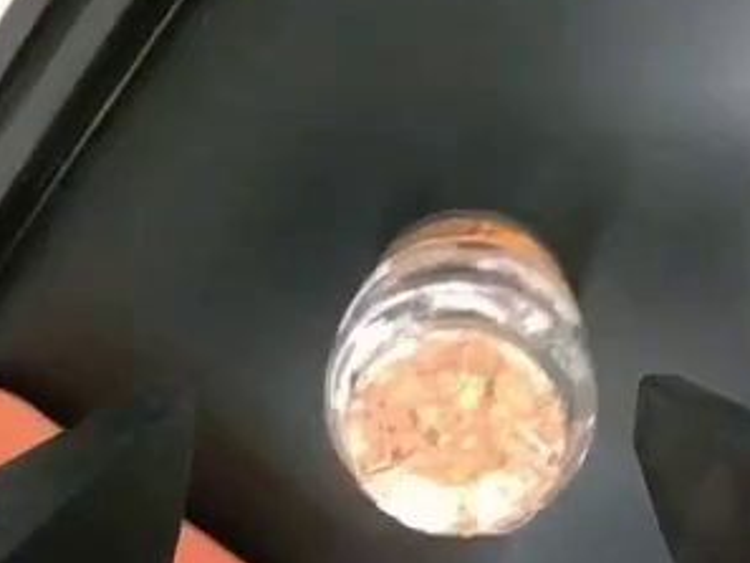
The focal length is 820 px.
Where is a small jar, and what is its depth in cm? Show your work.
Pixel: (463, 372)
Endpoints: (327, 374), (592, 374)
Size in the image = 592 − 327 = 265 px
True size ≈ 3.6 cm
Depth = focal length × true size ÷ size in the image = 820 × 3.6 ÷ 265 = 11.1 cm
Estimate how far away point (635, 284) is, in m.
0.16
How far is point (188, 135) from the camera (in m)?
0.17
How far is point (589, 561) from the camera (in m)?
0.17
